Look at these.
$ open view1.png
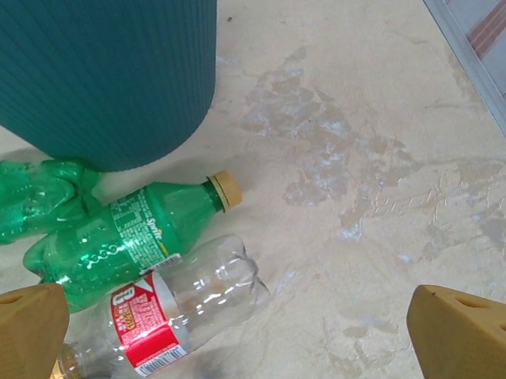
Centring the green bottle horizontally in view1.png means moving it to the right.
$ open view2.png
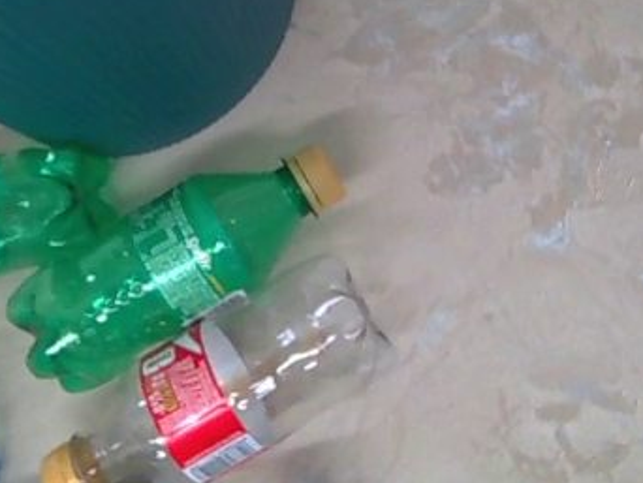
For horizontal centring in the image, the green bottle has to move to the right.
